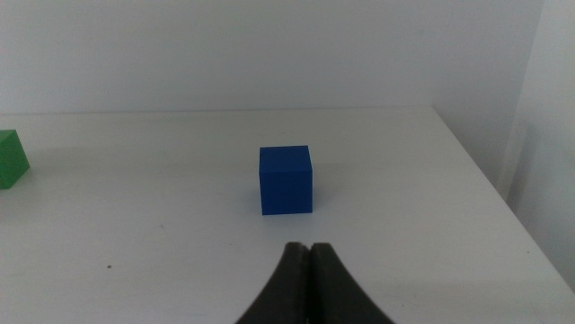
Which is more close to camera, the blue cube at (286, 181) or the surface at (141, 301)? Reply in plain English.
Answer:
The surface at (141, 301), I think.
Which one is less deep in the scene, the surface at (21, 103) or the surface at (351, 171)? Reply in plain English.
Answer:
The surface at (351, 171) is nearer the lens.
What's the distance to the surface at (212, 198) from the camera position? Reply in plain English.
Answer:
Depth: 43.5 cm.
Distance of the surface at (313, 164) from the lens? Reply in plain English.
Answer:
Maybe 49.2 cm.
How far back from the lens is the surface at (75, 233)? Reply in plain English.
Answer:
Close to 38.8 cm.
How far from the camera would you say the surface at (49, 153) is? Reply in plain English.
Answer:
Estimated at 53.9 cm.
